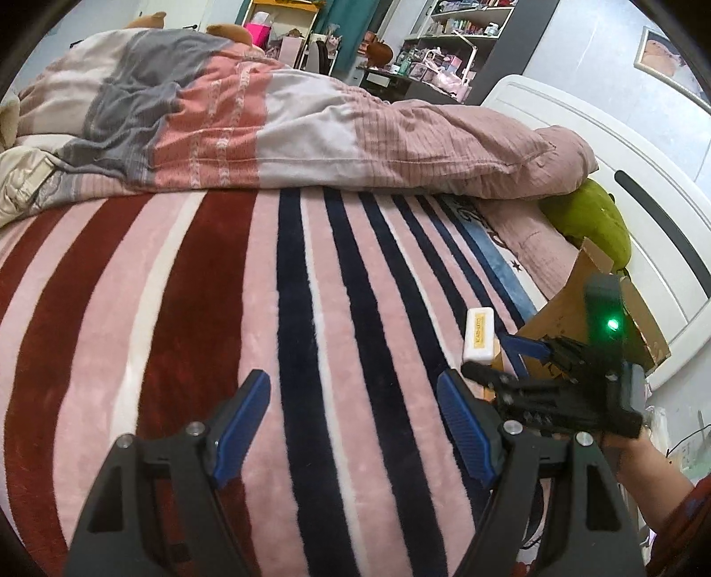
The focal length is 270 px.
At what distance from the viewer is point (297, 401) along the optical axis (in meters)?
0.19

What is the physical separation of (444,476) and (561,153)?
703 mm

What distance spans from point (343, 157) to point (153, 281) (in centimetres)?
31.2

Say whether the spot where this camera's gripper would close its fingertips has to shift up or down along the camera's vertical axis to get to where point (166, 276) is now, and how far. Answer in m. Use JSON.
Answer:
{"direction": "up", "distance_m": 0.056}

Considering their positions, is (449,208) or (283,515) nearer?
(283,515)

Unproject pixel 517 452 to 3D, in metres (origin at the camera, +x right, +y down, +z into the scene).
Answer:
(0.049, 0.045, 0.061)

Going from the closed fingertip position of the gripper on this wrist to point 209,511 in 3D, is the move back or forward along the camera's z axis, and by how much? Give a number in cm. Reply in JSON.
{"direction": "back", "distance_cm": 8.9}

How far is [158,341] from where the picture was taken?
0.554 feet

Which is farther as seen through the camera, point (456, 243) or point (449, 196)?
point (449, 196)

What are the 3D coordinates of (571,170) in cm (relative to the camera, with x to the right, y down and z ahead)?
(53.5, -32.1, 45.3)

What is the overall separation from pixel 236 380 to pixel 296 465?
0.07 metres

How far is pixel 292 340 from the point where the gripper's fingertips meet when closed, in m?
0.10

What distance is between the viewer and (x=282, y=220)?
326 mm

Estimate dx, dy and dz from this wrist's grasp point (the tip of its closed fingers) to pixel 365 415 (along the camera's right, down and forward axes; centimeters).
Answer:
(0.9, 5.4, 6.8)

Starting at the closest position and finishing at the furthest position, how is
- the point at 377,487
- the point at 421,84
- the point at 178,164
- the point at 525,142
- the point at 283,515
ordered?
the point at 283,515
the point at 377,487
the point at 178,164
the point at 525,142
the point at 421,84

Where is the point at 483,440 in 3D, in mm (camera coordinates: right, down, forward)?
(41, 44, 70)

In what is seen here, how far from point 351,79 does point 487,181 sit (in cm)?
242.7

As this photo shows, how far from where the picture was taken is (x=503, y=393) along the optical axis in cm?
17.2

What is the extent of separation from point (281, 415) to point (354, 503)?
0.266 feet

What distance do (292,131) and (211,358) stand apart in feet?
1.06

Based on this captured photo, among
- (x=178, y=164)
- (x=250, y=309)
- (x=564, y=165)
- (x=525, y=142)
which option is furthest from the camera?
(x=564, y=165)

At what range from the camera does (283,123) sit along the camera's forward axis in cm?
32.3

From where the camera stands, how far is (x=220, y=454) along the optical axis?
64 millimetres

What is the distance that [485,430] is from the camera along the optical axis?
7.4 centimetres

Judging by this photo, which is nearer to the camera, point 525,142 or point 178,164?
point 178,164

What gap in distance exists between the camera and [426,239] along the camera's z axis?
42.8 centimetres

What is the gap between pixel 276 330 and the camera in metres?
0.22
